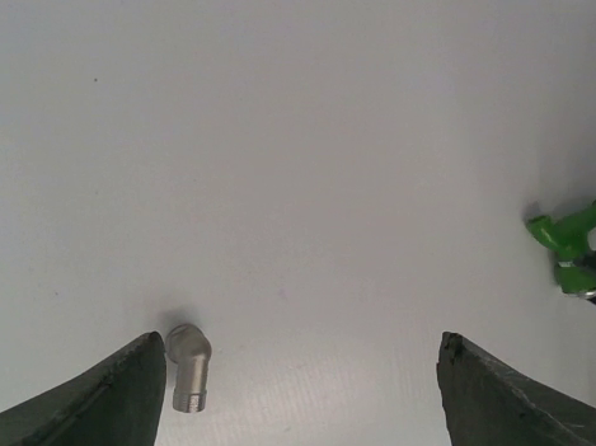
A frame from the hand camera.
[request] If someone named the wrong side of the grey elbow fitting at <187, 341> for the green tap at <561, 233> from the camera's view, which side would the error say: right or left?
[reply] left
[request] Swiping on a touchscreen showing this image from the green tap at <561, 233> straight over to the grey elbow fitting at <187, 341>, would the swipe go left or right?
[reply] left
